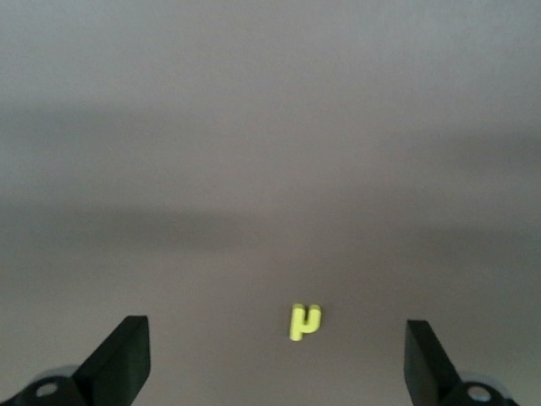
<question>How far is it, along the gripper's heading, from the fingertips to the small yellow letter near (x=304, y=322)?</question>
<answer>Close to 221 mm.</answer>
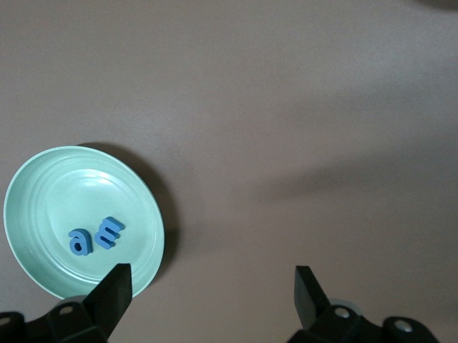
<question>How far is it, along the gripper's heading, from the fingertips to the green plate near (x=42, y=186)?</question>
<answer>Close to 175 mm.</answer>
